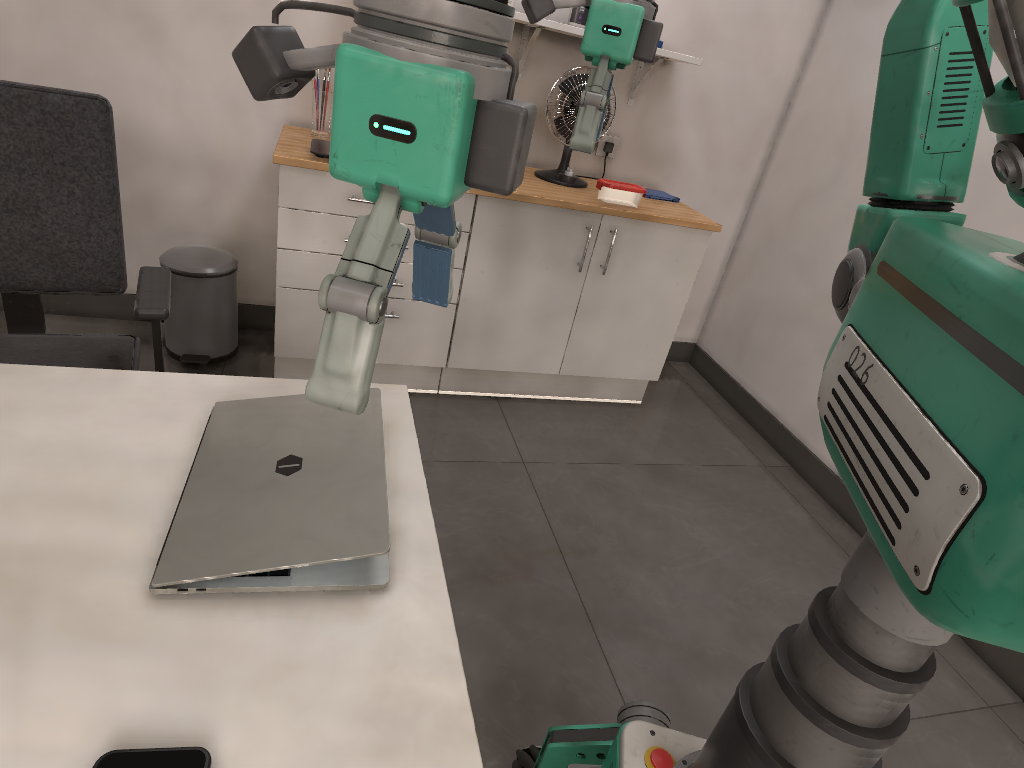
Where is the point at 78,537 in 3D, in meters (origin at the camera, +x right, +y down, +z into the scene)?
(-0.414, 0.147, 0.593)

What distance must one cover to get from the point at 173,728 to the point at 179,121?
2.232 metres

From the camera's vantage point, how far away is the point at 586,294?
2.296 m

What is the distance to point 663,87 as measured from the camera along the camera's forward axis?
248.6 cm

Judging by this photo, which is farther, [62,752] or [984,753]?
[984,753]

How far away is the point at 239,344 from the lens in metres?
2.446

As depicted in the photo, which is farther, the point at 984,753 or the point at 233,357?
the point at 233,357

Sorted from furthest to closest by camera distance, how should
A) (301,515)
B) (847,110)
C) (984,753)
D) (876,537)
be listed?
(847,110)
(984,753)
(301,515)
(876,537)

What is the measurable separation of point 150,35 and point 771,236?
2452mm

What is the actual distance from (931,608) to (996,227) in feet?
6.141

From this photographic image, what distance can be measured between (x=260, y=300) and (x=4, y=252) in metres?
1.225

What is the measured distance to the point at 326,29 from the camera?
211.0cm

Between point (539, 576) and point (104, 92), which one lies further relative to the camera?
point (104, 92)

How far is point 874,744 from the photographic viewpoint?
0.626m

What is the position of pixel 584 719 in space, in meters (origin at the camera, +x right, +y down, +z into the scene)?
(0.159, 0.735, 1.360)

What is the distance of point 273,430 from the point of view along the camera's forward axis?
0.749 meters

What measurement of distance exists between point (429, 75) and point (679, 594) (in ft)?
5.757

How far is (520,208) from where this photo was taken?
206.6 cm

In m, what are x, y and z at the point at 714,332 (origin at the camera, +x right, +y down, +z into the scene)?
(0.996, -0.253, 3.051)

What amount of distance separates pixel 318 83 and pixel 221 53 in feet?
1.102

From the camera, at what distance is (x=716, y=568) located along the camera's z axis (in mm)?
1880

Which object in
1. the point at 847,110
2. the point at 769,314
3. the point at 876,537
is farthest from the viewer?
the point at 769,314

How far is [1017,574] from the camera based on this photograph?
37.6 centimetres
